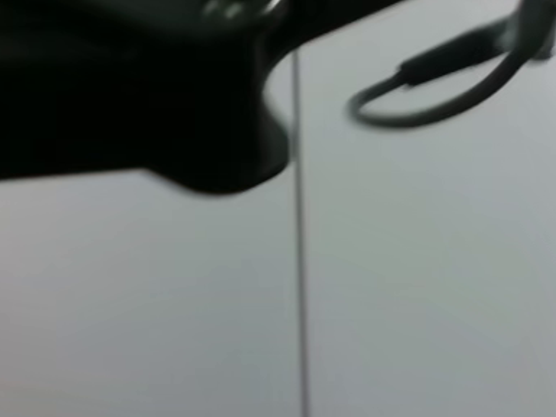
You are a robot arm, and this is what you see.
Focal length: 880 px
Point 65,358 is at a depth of 0.477 metres.
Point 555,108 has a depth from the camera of 0.735 metres.
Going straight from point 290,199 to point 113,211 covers 0.121 metres.
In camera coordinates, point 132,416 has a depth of 0.493 metres.
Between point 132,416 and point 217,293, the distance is 0.088 metres.
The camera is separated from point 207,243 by 0.531 metres.
